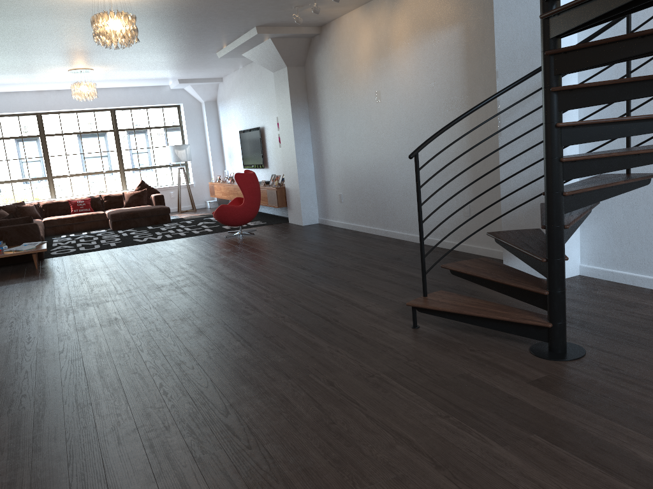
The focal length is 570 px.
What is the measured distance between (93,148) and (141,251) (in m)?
6.10

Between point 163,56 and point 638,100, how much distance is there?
25.3ft

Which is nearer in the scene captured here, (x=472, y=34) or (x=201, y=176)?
(x=472, y=34)

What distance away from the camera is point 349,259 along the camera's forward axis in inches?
250

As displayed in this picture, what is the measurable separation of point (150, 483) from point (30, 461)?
2.26 feet

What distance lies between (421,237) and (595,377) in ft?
4.70

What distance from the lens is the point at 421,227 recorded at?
3.88 meters

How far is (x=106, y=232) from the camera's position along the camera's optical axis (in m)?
10.9

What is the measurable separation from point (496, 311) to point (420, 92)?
142 inches

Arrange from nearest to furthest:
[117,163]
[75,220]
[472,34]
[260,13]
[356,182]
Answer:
[472,34], [260,13], [356,182], [75,220], [117,163]

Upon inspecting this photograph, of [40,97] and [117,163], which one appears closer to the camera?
[40,97]

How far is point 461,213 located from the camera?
6139 millimetres

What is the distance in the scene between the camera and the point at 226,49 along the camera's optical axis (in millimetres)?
9209

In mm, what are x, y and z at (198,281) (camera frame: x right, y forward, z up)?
(-1352, 5949, -392)

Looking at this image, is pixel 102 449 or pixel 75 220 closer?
pixel 102 449

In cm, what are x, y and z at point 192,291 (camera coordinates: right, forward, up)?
(-131, 553, -46)

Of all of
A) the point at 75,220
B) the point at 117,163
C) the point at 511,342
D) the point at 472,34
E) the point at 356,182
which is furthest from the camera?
the point at 117,163

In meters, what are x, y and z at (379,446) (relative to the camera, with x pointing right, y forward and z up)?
(0.23, 2.44, -0.88)

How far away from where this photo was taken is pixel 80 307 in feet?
17.5

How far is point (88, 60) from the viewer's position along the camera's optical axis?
9.28 m

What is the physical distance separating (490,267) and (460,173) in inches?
27.3

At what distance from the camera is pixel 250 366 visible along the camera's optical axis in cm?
349

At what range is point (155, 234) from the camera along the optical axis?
9913 mm
